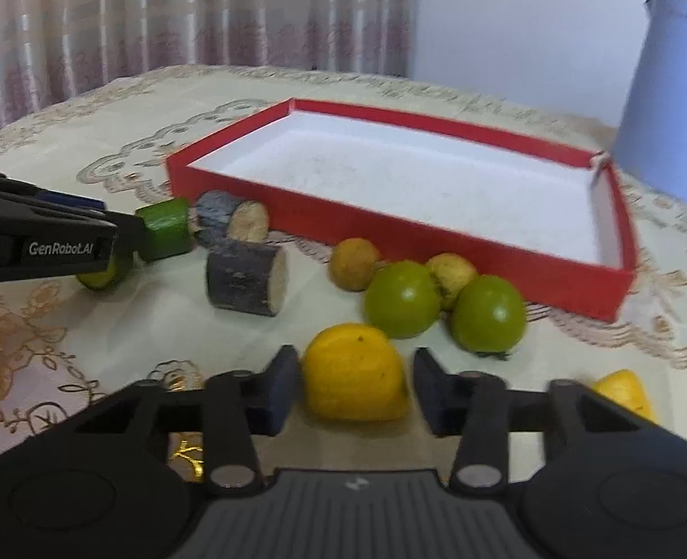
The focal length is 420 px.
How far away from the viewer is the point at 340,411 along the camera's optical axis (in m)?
0.134

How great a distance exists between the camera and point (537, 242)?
263 mm

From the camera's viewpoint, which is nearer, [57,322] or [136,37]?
[57,322]

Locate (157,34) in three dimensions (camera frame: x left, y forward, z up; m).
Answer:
(0.483, 0.866, 0.614)

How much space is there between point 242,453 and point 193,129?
442 mm

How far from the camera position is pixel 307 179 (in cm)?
32.3

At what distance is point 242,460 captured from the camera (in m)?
0.063

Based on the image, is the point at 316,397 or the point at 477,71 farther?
the point at 477,71

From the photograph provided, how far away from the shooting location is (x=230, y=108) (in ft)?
1.632

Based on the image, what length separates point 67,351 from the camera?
0.175m

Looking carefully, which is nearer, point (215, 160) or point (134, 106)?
point (215, 160)

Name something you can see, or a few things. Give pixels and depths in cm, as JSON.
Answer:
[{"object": "yellow fruit", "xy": [354, 375], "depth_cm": 13.0}]

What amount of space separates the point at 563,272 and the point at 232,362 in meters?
0.166

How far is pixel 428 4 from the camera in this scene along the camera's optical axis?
3.751 ft

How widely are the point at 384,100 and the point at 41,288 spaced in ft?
1.536

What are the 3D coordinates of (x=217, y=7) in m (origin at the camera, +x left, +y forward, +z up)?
(0.344, 0.914, 0.715)

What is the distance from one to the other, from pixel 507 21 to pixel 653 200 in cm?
96.7

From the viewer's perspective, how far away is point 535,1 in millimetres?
910
